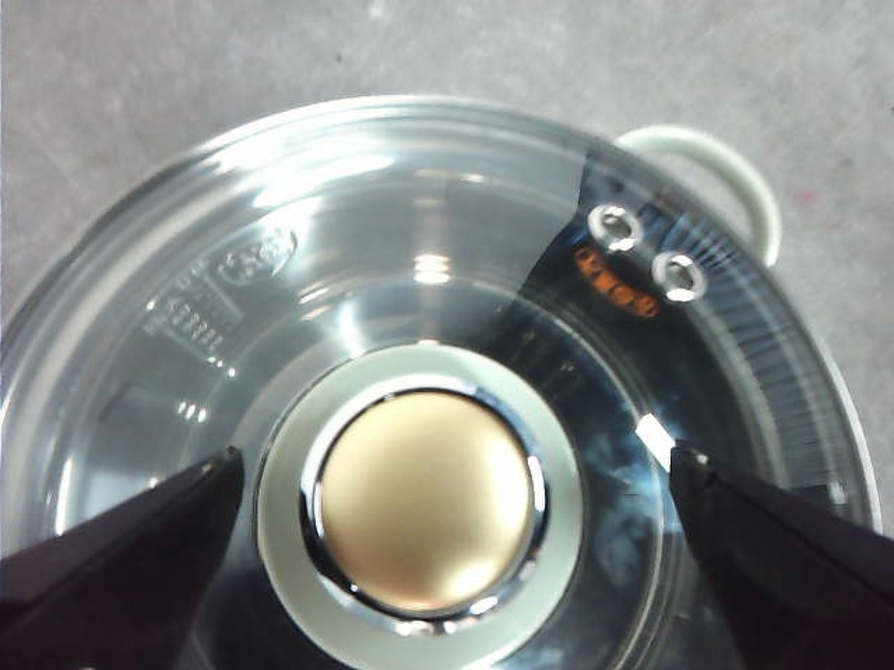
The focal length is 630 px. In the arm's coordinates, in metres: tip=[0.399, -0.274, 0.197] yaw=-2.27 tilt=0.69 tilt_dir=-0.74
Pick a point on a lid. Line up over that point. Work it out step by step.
Lid: at (429, 377)
Going straight down, the gripper lands at: (457, 463)
Error right in the picture ≈ -0.006 m
Error up in the picture ≈ 0.016 m
Picture right, in the arm's axes = (cos(yaw), sin(yaw)) = (cos(-2.27), sin(-2.27)) = (-0.644, -0.765)
Picture up, in the arm's axes = (-sin(yaw), cos(yaw)) = (0.765, -0.644)
Move = error right · picture right + error up · picture up = -0.006 · (-0.644, -0.765) + 0.016 · (0.765, -0.644) = (0.016, -0.006) m
Target = tip + move = (0.399, -0.274) + (0.016, -0.006) = (0.415, -0.280) m
Distance to move = √(0.016² + (-0.006)²) = 0.017 m
Lined up already (within 0.02 m)? 0.017 < 0.02, so yes
